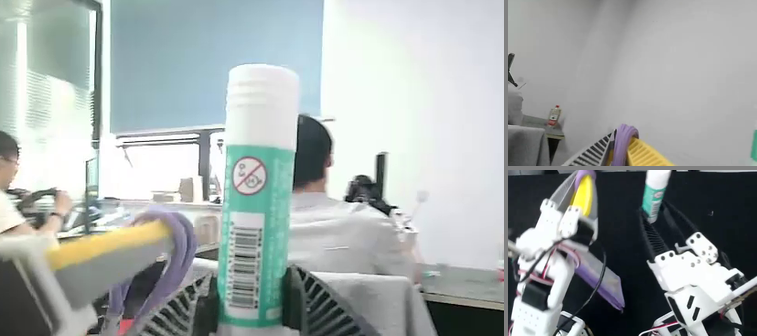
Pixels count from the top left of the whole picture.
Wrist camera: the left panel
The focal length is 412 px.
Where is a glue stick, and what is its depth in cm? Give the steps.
Position in the image: (254, 208)
Edges: (222, 217), (290, 221)
Apparent size = sqrt((290 - 222)^2 + (221 - 217)^2) = 68 px
Real size ≈ 2.1 cm
Depth = focal length * real size / apparent size = 412 * 2.1 / 68 = 12.7 cm
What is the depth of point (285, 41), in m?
2.52
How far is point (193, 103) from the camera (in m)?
2.93
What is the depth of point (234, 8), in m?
2.72
